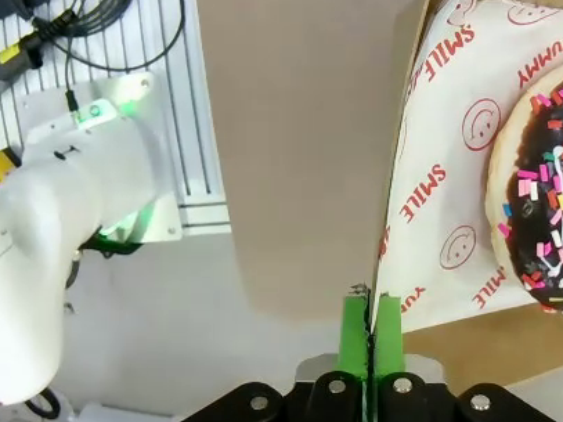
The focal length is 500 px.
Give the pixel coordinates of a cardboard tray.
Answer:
(554,335)

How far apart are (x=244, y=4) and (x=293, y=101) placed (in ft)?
0.355

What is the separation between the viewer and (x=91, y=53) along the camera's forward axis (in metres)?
0.645

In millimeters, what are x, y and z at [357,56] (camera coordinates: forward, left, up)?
(461, -71, 148)

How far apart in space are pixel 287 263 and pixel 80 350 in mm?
1585

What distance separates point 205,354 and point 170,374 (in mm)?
185

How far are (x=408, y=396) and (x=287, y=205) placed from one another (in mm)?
443

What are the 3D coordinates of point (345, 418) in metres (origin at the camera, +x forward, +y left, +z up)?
(0.078, -0.010, -0.034)

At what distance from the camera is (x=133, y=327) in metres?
1.742

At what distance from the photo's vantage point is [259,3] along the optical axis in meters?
0.458

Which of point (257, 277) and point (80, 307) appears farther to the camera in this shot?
point (80, 307)

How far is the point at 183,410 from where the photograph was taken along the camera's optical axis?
1858 millimetres

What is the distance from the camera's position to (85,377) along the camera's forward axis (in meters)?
1.875

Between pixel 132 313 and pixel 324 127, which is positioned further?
pixel 132 313

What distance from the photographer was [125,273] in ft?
5.480

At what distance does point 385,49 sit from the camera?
455 millimetres

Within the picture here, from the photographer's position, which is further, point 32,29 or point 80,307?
point 80,307

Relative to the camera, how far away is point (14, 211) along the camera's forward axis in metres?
0.438
